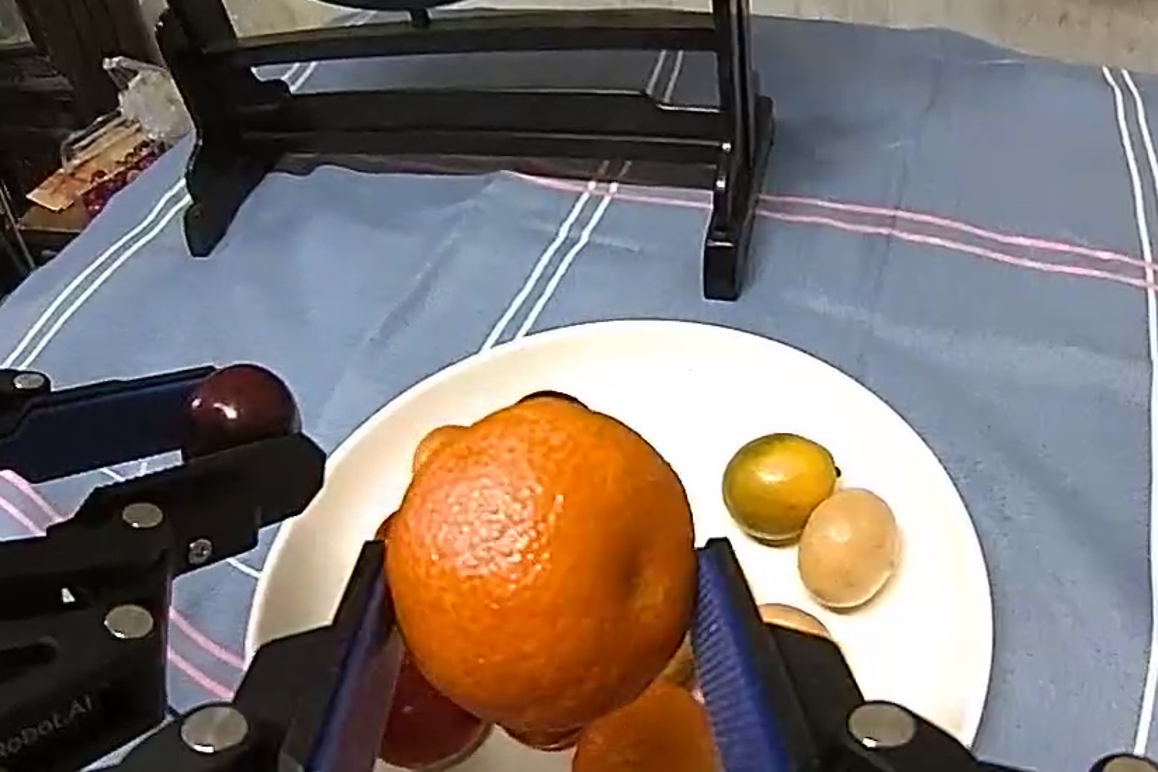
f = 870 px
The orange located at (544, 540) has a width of 1.6 inches.
